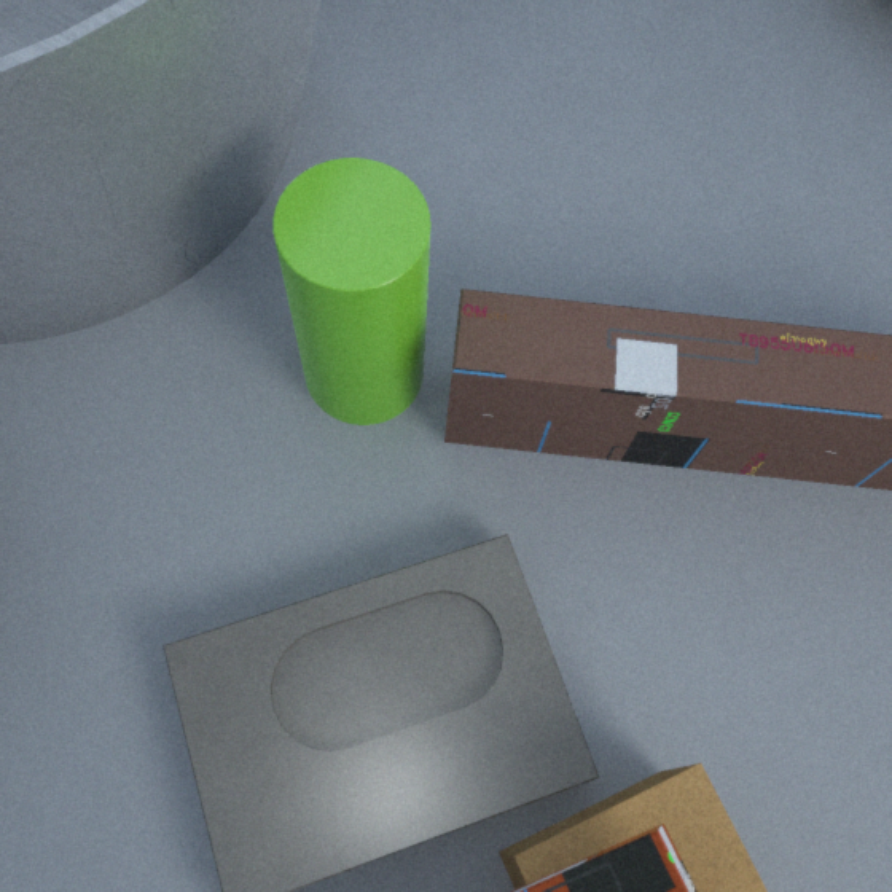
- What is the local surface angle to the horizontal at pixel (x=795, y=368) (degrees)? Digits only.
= 0
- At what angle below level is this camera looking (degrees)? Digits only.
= 69
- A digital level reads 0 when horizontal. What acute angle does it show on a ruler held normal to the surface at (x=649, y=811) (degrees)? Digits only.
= 90
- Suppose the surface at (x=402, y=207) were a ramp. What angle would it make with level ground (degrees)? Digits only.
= 0
